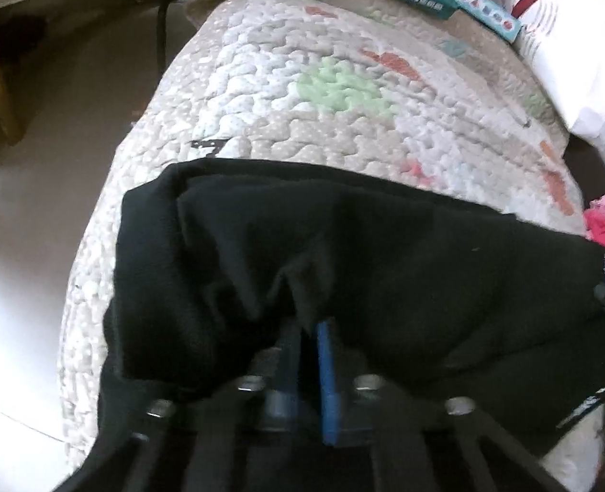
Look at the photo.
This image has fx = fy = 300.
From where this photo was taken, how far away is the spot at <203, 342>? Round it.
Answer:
11 cm
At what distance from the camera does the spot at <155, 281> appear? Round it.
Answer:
11 cm
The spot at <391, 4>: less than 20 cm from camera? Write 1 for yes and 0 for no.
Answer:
0
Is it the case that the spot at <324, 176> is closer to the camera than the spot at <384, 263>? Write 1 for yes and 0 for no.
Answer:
0
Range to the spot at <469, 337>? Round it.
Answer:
14 cm
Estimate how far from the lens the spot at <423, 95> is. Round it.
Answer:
26 cm
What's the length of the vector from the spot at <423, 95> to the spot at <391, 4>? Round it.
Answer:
26 cm
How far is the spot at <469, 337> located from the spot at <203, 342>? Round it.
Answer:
13 cm
